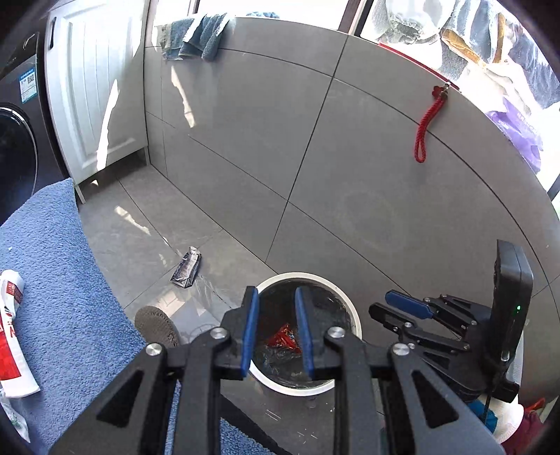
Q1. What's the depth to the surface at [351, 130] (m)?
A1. Depth: 0.310 m.

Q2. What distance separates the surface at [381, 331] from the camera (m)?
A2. It's roughly 0.556 m from the lens.

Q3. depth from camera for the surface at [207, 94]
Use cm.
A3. Roughly 44.6 cm from the viewpoint.

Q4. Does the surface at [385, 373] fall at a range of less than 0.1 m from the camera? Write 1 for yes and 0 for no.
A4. 1

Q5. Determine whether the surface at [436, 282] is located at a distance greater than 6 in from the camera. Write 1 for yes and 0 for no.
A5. 1

